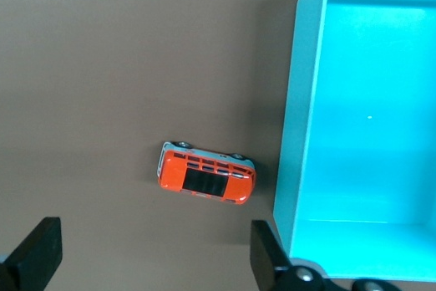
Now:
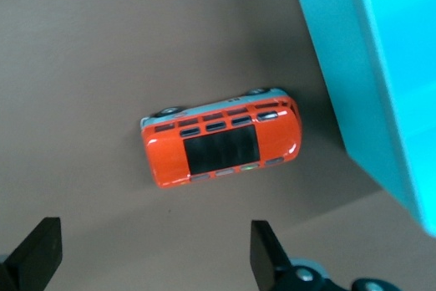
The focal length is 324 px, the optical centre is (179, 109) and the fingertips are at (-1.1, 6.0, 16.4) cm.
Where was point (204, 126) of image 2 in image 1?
[202, 165]
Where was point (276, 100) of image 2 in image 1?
[246, 168]
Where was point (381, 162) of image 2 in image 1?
[284, 227]
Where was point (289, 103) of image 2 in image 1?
[252, 173]
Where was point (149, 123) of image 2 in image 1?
[170, 148]
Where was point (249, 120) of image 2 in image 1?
[227, 173]
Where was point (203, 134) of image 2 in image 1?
[199, 169]
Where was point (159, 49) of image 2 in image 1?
[194, 107]
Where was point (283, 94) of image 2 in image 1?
[251, 165]
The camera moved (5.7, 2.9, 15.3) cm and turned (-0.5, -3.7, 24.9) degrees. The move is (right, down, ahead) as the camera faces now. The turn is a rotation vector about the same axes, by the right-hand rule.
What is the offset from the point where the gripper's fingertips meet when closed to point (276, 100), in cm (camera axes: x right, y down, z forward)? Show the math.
Same point in image 1: (246, 168)
Lens distortion: small
With the camera's turn undone = (246, 168) rotated by (0.5, 3.7, -24.9) degrees = (286, 127)
Disparity in y = 127 - 100 = 27 px
Pixels from centre = 127 - 109 = 18 px
Depth = (focal length * move down - pixels from centre * move ahead) / disparity = (324 * 2.9 - 18 * 15.3) / 27 = (939.6 - 275.4) / 27 = 664.2 / 27 = 24.6 cm
Right of the camera = (x - centre x) * depth / focal length = (276 - 179) * 24.6 / 324 = 7.4 cm
Down from the camera = (y - centre y) * depth / focal length = (100 - 109) * 24.6 / 324 = -0.7 cm
From the fingertips = (right, down, depth) - fingertips = (7.4, -0.7, 24.6) - (-1.1, 6.0, 16.4) = (8.5, -6.7, 8.2) cm
Between the fingers? no
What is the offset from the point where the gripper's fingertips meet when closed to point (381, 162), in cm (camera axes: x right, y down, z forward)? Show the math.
Same point in image 1: (284, 227)
Lens distortion: small
With the camera's turn undone = (284, 227) rotated by (0.5, 3.7, -24.9) degrees = (348, 166)
Disparity in x = 348 - 381 = -33 px
Pixels from centre = 348 - 179 = 169 px
Depth = (focal length * move right - pixels from centre * move ahead) / disparity = (324 * 5.7 - 169 * 15.3) / (-33) = (1846.8 - 2585.7) / (-33) = -738.9 / (-33) = 22.4 cm
Right of the camera = (x - centre x) * depth / focal length = (381 - 179) * 22.4 / 324 = 14.0 cm
Down from the camera = (y - centre y) * depth / focal length = (162 - 109) * 22.4 / 324 = 3.7 cm
From the fingertips = (right, down, depth) - fingertips = (14.0, 3.7, 22.4) - (-1.1, 6.0, 16.4) = (15.1, -2.3, 6.0) cm
Between the fingers? no
